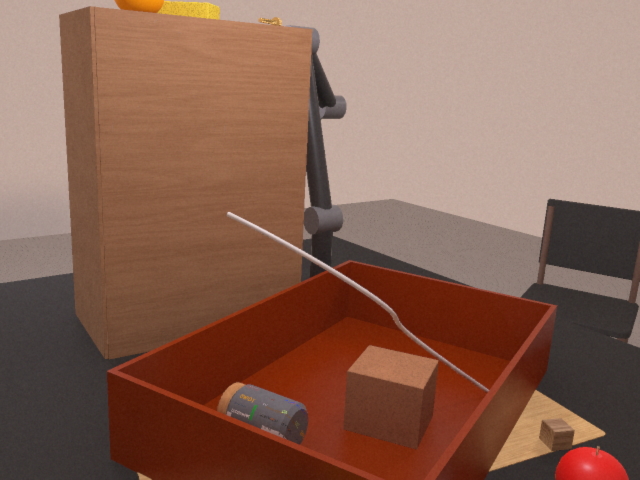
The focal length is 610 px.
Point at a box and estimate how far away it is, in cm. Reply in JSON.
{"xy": [390, 396], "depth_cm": 80.3}
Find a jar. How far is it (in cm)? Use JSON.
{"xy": [265, 411], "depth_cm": 76.6}
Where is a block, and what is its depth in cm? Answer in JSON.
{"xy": [556, 434], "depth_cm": 81.4}
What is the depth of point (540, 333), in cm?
92.9
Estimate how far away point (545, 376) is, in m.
1.037
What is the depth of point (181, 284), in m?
1.055
